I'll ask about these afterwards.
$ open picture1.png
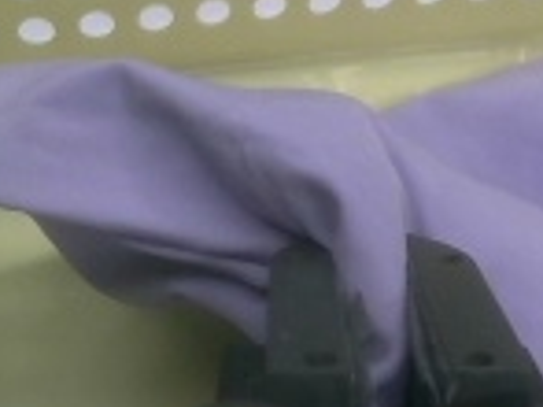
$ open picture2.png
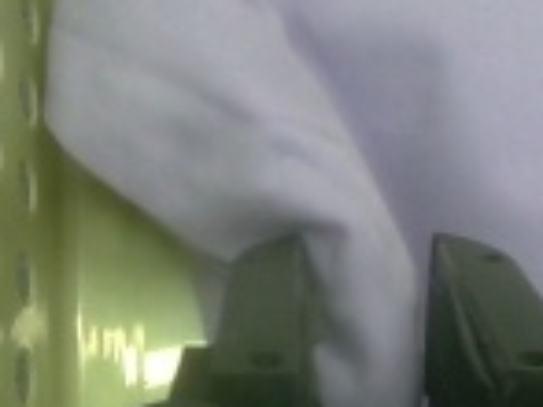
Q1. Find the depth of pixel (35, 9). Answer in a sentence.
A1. It's about 13.4 centimeters away.

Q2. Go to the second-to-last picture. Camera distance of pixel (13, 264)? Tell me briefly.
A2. Roughly 19.8 centimeters.

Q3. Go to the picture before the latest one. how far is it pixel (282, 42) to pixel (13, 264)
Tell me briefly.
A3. Around 9.3 centimeters.

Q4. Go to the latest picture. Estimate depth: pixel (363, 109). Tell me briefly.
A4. About 12.0 centimeters from the camera.

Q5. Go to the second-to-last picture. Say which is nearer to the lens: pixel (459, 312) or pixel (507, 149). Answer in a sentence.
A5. Pretty sure it's pixel (459, 312).

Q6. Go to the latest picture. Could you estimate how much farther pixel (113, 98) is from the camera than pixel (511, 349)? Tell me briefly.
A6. 4.7 centimeters behind.

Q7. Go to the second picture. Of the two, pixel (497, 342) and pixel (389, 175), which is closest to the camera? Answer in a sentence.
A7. The nearer one is pixel (497, 342).

